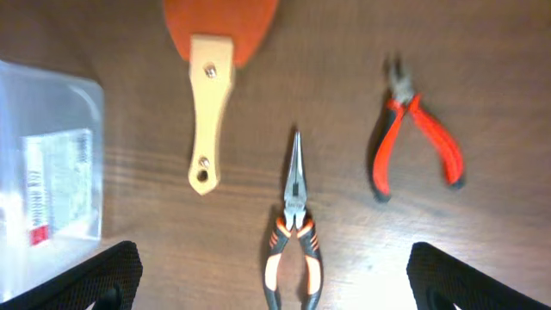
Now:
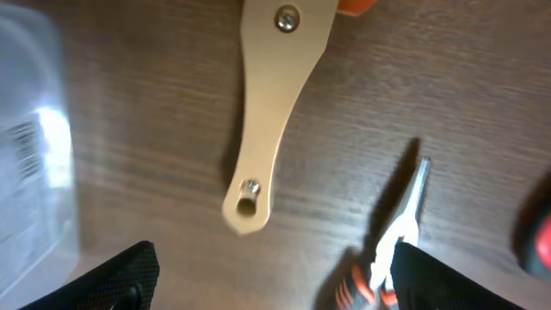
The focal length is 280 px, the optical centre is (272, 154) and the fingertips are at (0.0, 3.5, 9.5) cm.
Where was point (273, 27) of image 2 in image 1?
[205, 76]
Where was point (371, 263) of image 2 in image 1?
[284, 209]
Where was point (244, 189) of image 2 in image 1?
[200, 164]
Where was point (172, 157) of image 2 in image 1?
[160, 154]
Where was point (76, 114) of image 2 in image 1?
[107, 135]
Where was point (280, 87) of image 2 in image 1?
[211, 103]
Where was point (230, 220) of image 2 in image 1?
[194, 186]
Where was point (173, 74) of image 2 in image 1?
[161, 106]
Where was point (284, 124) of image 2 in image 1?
[215, 122]
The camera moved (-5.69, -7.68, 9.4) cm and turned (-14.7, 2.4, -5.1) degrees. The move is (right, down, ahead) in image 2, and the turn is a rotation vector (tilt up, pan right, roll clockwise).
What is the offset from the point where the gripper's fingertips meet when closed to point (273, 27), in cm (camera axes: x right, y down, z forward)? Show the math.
In image 1: (205, 76)
Lens distortion: small
With the camera's turn undone = (205, 76) rotated by (14.7, -2.4, 5.1) degrees = (195, -18)
Parallax in x = 195 - 273 = -78 px
Pixels from centre = 195 - 272 = -77 px
Depth = (focal length * move right - pixels from centre * move ahead) / parallax = (280 * (-5.69) - (-77) * 9.4) / (-78) = (-1593.2 - (-723.8)) / (-78) = -869.4 / (-78) = 11.1 cm
Right of the camera = (x - centre x) * depth / focal length = (273 - 272) * 11.1 / 280 = 0.0 cm
Down from the camera = (y - centre y) * depth / focal length = (27 - 154) * 11.1 / 280 = -5.0 cm
Offset = (right, down, depth) - fingertips = (0.0, -5.0, 11.1) - (0.0, 3.5, 9.5) = (0.0, -8.5, 1.6) cm
Between the fingers? no
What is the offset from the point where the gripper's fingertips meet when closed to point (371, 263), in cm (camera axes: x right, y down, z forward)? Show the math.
In image 1: (284, 209)
Lens distortion: small
With the camera's turn undone = (284, 209) rotated by (14.7, -2.4, 5.1) degrees = (270, 137)
Parallax in y = 137 - 263 = -126 px
Pixels from centre = 137 - 154 = -17 px
Depth = (focal length * move down - pixels from centre * move ahead) / parallax = (280 * (-7.68) - (-17) * 9.4) / (-126) = (-2150.4 - (-159.8)) / (-126) = -1990.6 / (-126) = 15.8 cm
Right of the camera = (x - centre x) * depth / focal length = (371 - 272) * 15.8 / 280 = 5.6 cm
Down from the camera = (y - centre y) * depth / focal length = (263 - 154) * 15.8 / 280 = 6.2 cm
Offset = (right, down, depth) - fingertips = (5.6, 6.2, 15.8) - (0.0, 3.5, 9.5) = (5.6, 2.7, 6.3) cm
Between the fingers? no
